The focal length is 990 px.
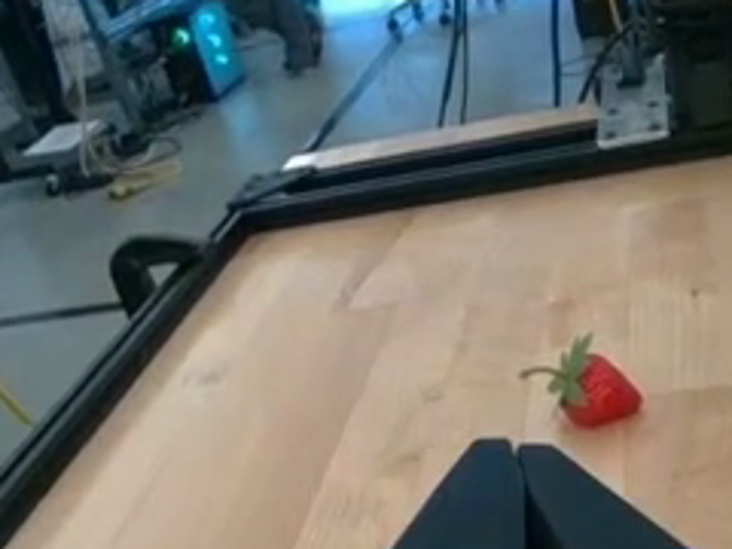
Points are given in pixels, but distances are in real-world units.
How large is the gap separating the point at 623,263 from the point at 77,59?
4291 millimetres

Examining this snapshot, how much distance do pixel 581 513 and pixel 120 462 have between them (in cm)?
47.5

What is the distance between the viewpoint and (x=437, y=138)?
0.824 m

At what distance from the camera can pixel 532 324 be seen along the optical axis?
1.756 ft

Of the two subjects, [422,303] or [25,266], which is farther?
[25,266]

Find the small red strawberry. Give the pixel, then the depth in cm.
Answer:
(596,388), 43.1 cm

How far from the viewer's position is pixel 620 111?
72.8 cm

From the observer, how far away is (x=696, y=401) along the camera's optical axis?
431 mm

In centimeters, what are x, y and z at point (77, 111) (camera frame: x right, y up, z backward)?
(-131.4, 74.3, -467.7)

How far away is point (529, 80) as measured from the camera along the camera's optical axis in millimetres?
3243

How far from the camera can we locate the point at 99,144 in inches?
178.35

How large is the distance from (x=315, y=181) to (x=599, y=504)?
2.425ft

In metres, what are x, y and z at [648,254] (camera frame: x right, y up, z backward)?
(0.166, 0.011, -0.570)

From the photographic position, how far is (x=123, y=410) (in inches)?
22.95

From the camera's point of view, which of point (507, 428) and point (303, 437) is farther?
point (303, 437)

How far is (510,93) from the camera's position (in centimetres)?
315.9

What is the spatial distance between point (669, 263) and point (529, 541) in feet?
1.620

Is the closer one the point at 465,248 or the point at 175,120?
the point at 465,248
